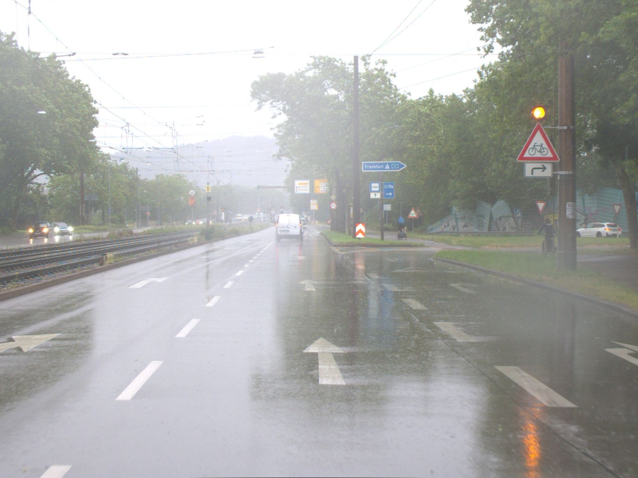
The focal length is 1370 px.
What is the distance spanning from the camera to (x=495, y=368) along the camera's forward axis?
36919 millimetres

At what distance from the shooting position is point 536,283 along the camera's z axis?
32.9m

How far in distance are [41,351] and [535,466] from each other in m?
23.0

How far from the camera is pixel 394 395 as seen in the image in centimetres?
7724

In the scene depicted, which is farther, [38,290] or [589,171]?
[589,171]

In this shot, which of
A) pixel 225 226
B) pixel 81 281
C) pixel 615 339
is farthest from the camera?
pixel 225 226

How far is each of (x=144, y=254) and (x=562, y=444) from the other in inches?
628

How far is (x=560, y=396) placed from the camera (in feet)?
120

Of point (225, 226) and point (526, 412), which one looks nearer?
point (526, 412)

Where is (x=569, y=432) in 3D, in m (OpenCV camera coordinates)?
(6.62, 5.08, 36.21)

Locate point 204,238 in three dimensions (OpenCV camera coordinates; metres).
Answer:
(-5.68, -0.04, 67.89)

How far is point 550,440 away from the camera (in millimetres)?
36501

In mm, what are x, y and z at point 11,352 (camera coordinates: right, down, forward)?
(-3448, 1271, 15296)

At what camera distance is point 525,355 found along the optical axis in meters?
36.9

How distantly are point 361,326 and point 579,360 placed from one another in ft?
136

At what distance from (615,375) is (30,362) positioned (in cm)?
2427

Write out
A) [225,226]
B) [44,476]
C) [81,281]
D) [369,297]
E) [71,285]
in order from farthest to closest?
1. [225,226]
2. [369,297]
3. [81,281]
4. [71,285]
5. [44,476]

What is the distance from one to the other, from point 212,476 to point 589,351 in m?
29.1

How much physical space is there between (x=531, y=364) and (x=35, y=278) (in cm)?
1374

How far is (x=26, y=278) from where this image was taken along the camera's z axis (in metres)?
29.6

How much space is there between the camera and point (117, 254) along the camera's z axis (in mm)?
39070

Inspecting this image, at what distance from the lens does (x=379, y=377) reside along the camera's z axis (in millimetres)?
77376
